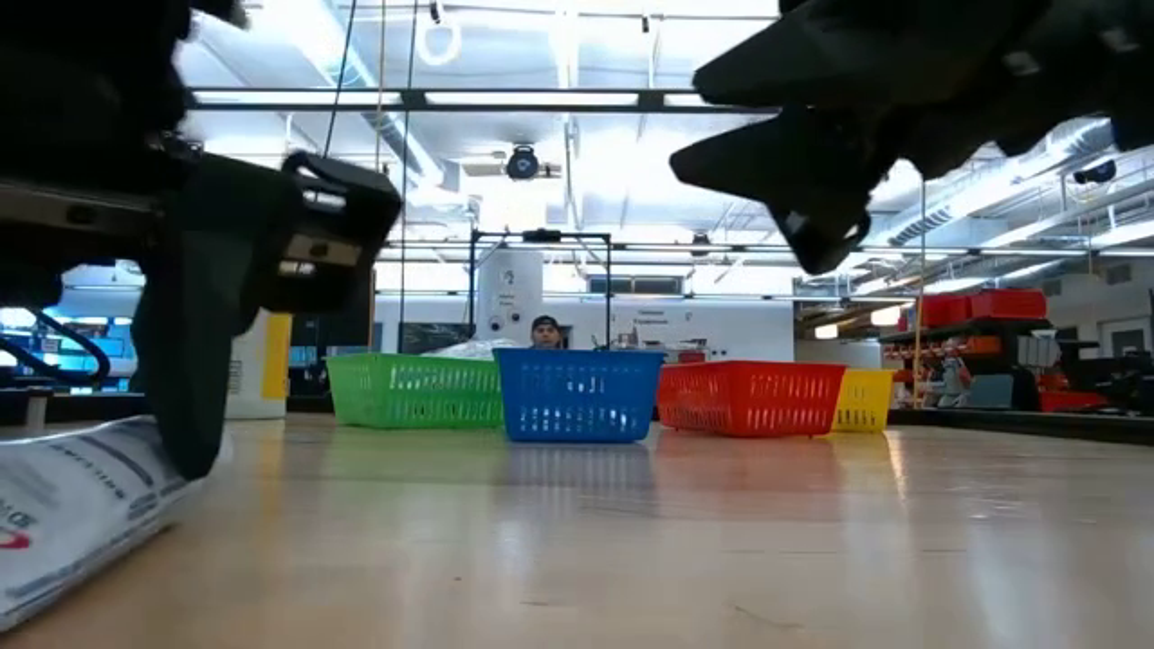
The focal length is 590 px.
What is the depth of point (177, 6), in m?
0.141
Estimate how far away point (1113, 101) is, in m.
0.220
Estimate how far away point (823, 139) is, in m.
0.232
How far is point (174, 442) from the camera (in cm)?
11.8
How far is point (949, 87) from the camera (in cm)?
17.2
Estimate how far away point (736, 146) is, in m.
0.220
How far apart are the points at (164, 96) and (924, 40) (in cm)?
20.6
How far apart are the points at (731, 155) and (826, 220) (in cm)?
4.9
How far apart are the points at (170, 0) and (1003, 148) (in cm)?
28.2
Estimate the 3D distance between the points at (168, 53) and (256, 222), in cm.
4.8
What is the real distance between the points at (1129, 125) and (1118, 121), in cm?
0.5
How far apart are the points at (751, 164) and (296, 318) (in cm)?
17.0
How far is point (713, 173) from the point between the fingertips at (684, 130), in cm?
2.2
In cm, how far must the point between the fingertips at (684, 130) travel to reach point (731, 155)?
2.9
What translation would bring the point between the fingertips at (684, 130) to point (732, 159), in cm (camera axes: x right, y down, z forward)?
2.1, 0.4, 2.0
